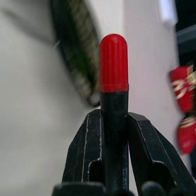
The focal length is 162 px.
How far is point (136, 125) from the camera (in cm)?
8.1
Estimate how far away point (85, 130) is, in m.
0.076
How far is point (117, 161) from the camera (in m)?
0.093
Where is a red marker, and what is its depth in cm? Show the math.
Position in the image: (114, 65)
Edges: (101, 113), (127, 113)
Apparent span = 127 - 101 = 26 px
True span ≈ 1.5 cm
Depth = focal length * true span / apparent span = 162 * 1.5 / 26 = 9.3 cm
